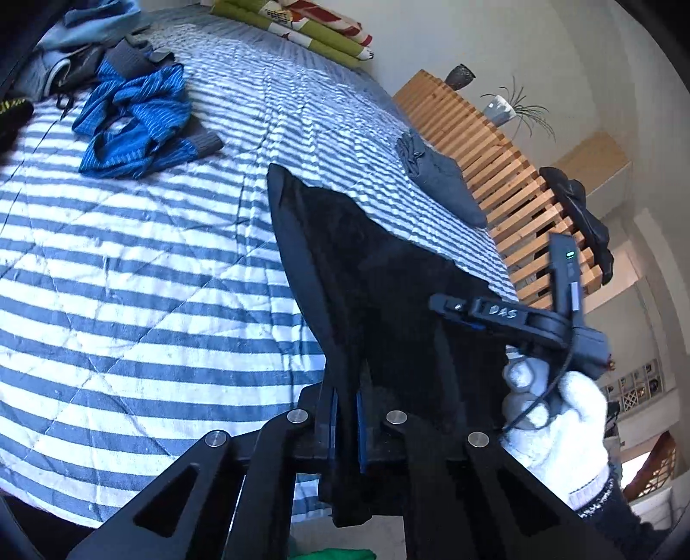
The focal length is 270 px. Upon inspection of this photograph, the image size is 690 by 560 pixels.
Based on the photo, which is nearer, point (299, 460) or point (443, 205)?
point (299, 460)

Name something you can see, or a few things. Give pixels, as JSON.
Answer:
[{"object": "dark cuff", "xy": [597, 508]}]

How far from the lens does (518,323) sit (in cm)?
16.2

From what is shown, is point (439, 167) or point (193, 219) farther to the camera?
point (439, 167)

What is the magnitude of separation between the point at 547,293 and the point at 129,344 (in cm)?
84.8

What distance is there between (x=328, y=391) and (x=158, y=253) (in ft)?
0.452

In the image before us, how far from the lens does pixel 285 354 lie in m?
0.167

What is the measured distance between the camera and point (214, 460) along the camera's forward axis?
5.4cm

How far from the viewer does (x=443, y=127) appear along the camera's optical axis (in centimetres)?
95.2

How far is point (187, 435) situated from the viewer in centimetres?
10.7

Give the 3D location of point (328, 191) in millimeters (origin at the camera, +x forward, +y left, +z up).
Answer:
(269, 20, 109)

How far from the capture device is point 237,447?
65mm

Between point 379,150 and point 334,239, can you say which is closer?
point 334,239

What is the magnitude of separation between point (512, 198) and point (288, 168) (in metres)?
0.764

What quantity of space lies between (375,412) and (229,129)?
30.1 cm

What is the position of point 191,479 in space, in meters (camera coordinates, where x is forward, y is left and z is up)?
(0.049, 0.042, -0.051)

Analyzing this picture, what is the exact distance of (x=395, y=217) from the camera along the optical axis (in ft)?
1.183

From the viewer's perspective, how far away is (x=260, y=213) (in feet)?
0.678
